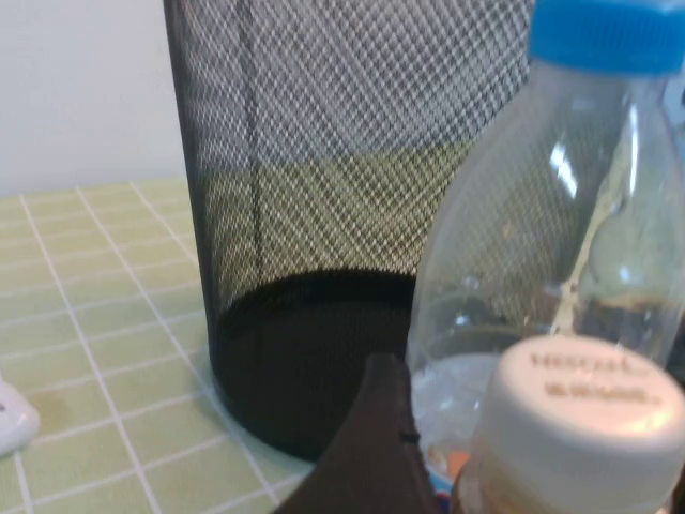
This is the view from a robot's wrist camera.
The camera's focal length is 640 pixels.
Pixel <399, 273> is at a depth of 42.5 centimeters.
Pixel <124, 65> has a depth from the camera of 59.5 centimeters.
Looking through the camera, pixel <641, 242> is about 14.1 centimeters away.
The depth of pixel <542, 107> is 14.0 centimeters.
